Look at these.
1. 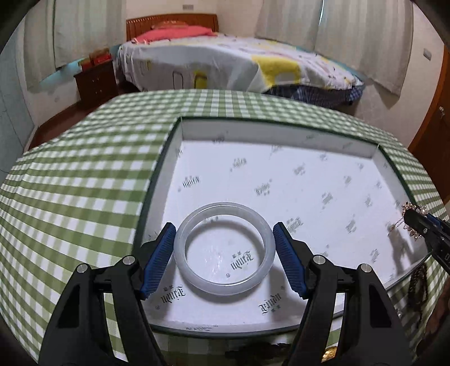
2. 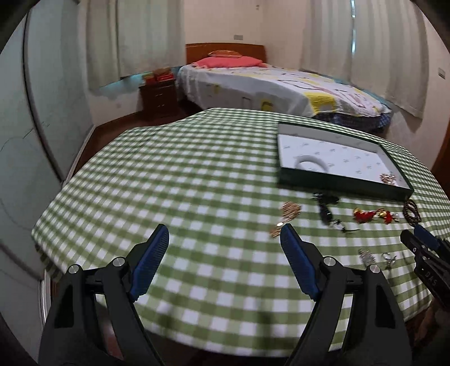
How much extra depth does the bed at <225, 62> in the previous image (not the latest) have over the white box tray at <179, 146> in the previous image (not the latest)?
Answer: 21.7 cm.
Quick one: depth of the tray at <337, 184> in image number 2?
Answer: 24.9 cm.
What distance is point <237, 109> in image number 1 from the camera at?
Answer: 32.1 cm.
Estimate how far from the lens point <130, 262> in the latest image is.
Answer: 7.2 cm.
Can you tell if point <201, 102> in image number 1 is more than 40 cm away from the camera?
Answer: No.
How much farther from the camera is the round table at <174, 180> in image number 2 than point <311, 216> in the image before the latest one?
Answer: 14.0 cm.
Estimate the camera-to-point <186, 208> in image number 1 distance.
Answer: 15.4 cm.
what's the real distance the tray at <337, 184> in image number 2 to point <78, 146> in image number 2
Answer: 194.6 cm.
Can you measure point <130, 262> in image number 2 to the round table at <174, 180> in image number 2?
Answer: 23.1 cm.
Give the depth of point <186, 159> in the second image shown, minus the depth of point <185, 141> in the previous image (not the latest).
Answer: 12.8 cm.
